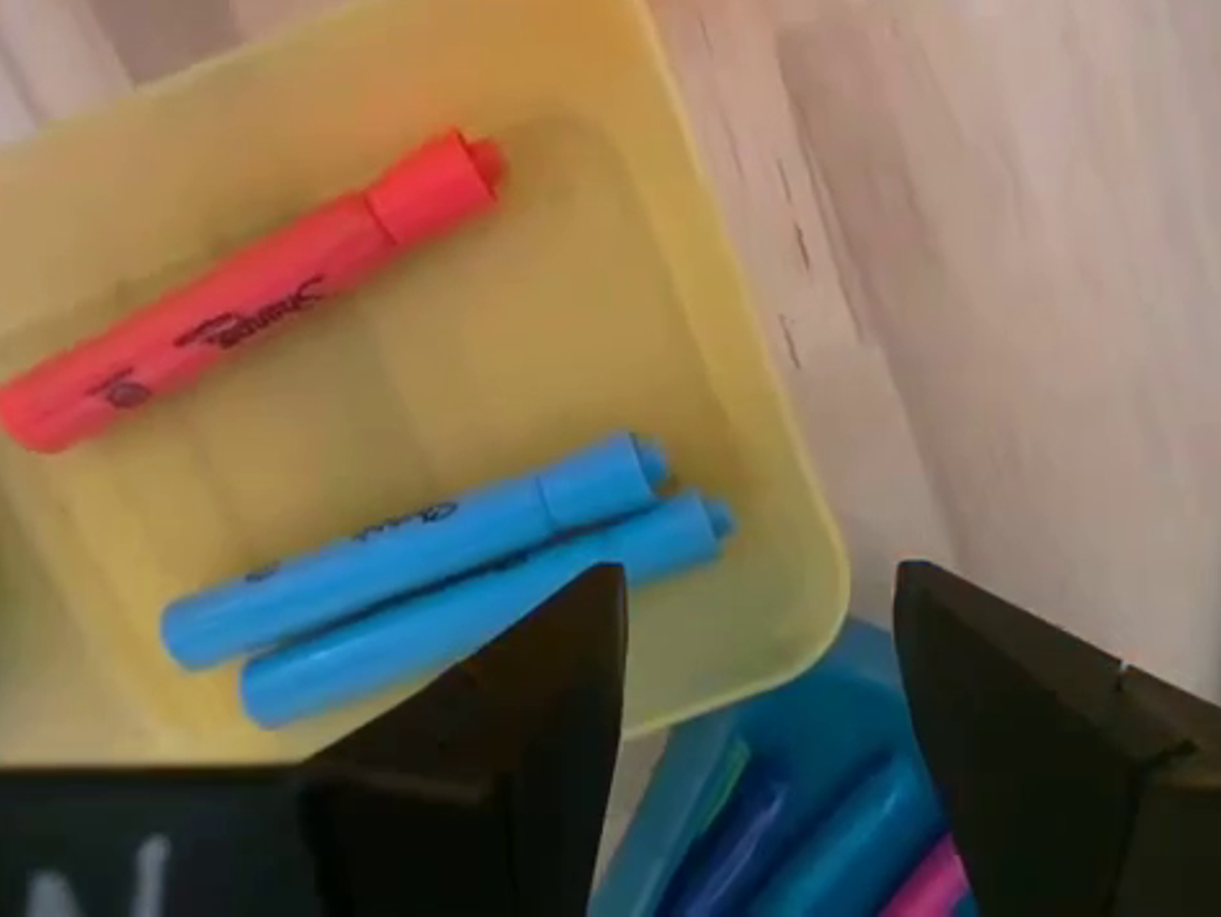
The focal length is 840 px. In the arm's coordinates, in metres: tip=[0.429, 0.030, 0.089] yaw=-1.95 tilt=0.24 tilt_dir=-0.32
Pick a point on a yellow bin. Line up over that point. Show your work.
Yellow bin: at (738, 377)
Going straight down, the gripper lands at: (740, 497)
Gap right in the image ≈ -0.001 m
Gap up in the image ≈ 0.029 m
Image right, in the arm's axes = (cos(yaw), sin(yaw)) = (cos(-1.95), sin(-1.95)) = (-0.370, -0.929)
Image up, in the arm's axes = (-sin(yaw), cos(yaw)) = (0.929, -0.370)
Move = gap right × image right + gap up × image up = -0.001 × (-0.370, -0.929) + 0.029 × (0.929, -0.370) = (0.027, -0.010) m
Target = tip + move = (0.429, 0.030) + (0.027, -0.010) = (0.456, 0.020) m
Length of the move = √(0.027² + (-0.010)²) = 0.029 m
Lined up before the move (within 0.02 m)? 0.029 ≥ 0.02, so no
